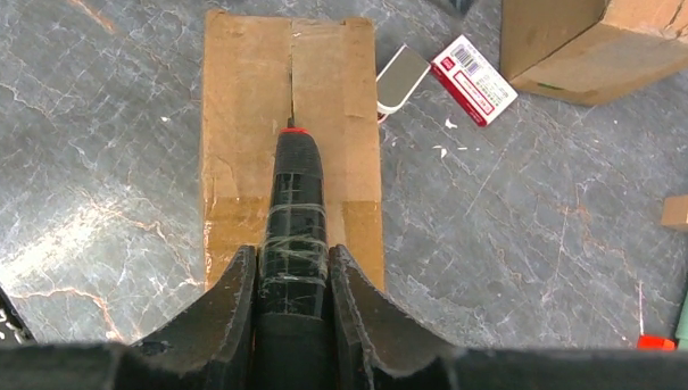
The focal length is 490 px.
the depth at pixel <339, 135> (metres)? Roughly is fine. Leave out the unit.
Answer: 0.22
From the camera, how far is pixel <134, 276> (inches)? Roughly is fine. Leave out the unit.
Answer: 13
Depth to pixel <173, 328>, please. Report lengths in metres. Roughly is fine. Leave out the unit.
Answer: 0.08
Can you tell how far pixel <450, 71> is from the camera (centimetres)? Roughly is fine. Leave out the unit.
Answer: 40
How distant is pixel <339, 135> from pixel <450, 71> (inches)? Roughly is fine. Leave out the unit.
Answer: 9
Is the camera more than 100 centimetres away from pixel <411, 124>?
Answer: no
